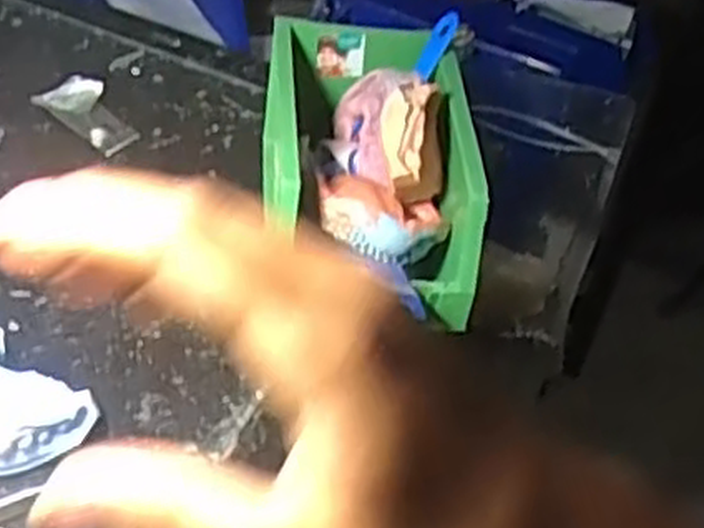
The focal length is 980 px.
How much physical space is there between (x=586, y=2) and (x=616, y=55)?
88 millimetres

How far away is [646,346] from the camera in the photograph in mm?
1614

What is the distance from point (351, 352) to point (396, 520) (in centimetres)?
4.1

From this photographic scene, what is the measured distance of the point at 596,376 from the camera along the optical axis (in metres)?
1.673

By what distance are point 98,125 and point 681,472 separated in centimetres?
126.9

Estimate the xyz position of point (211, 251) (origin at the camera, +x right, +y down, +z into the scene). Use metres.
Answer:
(-0.033, -0.003, 0.228)

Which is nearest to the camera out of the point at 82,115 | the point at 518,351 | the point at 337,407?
the point at 337,407

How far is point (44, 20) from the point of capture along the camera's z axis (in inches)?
26.65

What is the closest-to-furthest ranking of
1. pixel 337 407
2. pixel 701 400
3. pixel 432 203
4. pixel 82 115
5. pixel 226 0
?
pixel 337 407, pixel 432 203, pixel 82 115, pixel 226 0, pixel 701 400

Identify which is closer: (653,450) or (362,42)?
(362,42)

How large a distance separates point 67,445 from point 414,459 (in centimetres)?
23.7

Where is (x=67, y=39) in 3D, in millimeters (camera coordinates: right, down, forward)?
(-193, -152, 665)

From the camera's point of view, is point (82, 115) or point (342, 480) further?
point (82, 115)

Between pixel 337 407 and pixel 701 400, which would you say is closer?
pixel 337 407

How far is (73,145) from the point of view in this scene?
58.4 cm

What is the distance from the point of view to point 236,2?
0.863m

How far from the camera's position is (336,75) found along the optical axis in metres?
0.570

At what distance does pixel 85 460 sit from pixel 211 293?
0.062 meters

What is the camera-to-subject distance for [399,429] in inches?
8.98

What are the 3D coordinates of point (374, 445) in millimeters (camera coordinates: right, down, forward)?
(5, 42, 228)

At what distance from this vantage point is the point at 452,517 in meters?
0.231

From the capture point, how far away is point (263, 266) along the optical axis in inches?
9.02
